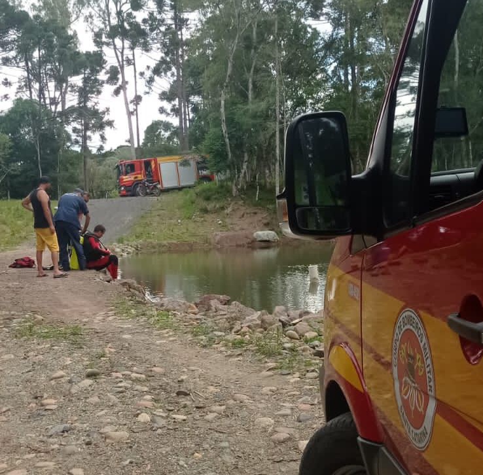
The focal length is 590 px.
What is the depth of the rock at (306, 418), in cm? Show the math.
Edge pixels: (296, 418), (313, 417)
Physical size ≈ 11.4 cm
Size in pixels = √((313 - 296)² + (418 - 417)²) = 17 px
Distance = focal length × physical size / size in pixels = 590 × 11.4 / 17 = 395.6 cm
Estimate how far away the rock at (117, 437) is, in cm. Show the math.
Edge pixels: (104, 436), (128, 436)
Physical size ≈ 15.2 cm
Size in pixels = 128 - 104 = 24 px
Distance = focal length × physical size / size in pixels = 590 × 15.2 / 24 = 373.7 cm
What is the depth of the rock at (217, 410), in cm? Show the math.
Edge pixels: (209, 409), (225, 409)
Physical size ≈ 11.3 cm
Size in pixels = 225 - 209 = 16 px
Distance = focal length × physical size / size in pixels = 590 × 11.3 / 16 = 416.7 cm
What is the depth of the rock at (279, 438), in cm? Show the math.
Edge pixels: (271, 437), (291, 437)
Physical size ≈ 12.5 cm
Size in pixels = 291 - 271 = 20 px
Distance = focal length × physical size / size in pixels = 590 × 12.5 / 20 = 368.8 cm
